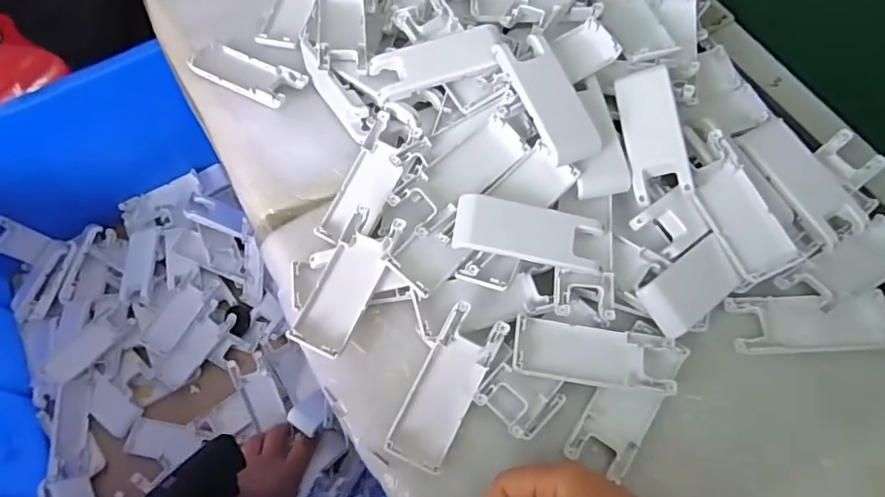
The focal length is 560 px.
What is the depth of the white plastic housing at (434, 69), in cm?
42.4
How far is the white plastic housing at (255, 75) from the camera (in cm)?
47.9
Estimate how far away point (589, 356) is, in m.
0.361
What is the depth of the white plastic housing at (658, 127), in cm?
40.4
